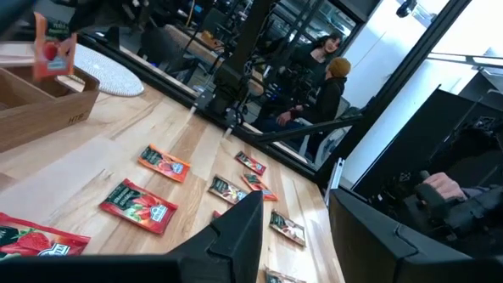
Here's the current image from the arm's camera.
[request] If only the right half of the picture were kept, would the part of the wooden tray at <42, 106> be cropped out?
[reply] yes
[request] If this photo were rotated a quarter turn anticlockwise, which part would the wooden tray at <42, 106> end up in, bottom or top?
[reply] bottom
